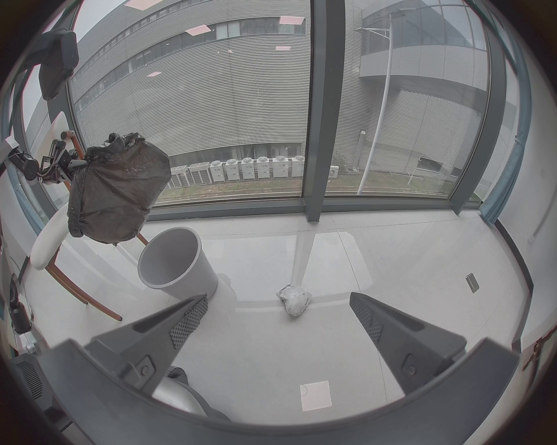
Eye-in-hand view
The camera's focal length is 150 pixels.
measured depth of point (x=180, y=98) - 48 cm
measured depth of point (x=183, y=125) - 57 cm
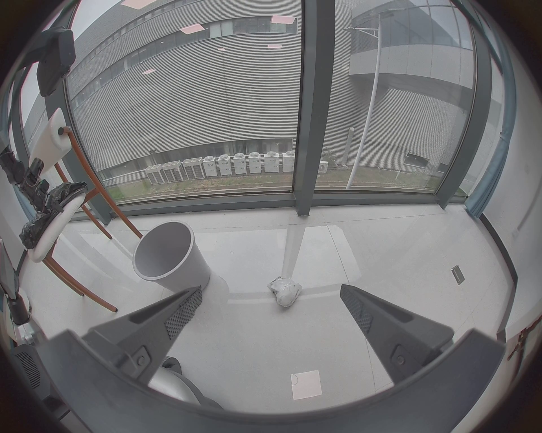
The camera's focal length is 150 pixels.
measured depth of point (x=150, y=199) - 88 cm
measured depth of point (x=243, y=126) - 63 cm
